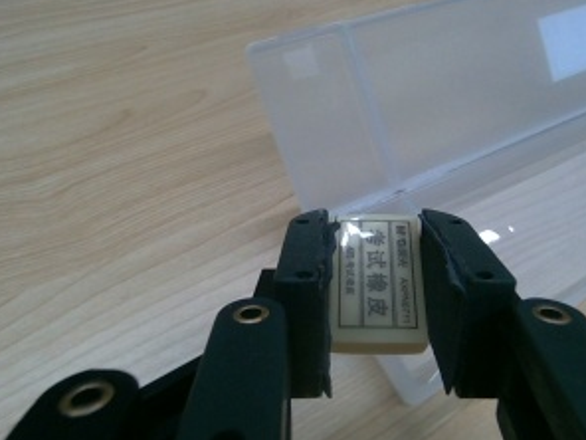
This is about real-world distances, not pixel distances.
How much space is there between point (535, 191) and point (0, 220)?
0.247 m

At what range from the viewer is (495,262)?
7.7cm

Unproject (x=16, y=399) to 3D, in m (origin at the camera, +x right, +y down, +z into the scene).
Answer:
(-0.093, 0.061, 0.153)

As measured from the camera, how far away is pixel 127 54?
280mm

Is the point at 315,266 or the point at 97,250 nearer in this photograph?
the point at 315,266

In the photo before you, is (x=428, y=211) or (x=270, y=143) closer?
(x=428, y=211)

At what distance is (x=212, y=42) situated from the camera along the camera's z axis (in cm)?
28.7

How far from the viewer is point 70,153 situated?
22.6 cm

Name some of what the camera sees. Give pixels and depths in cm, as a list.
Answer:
- eraser [379,284]: 9.3 cm

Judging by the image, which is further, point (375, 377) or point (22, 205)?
point (22, 205)

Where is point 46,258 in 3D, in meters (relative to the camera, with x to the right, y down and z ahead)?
(-0.102, 0.016, 0.187)

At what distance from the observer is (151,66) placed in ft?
0.892

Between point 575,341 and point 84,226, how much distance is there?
191 mm

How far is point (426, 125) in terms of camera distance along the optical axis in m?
0.201

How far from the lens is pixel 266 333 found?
68 millimetres

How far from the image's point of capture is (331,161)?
6.86 inches

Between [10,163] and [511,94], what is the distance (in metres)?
0.260

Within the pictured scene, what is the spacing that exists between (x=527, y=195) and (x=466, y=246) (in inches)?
5.60
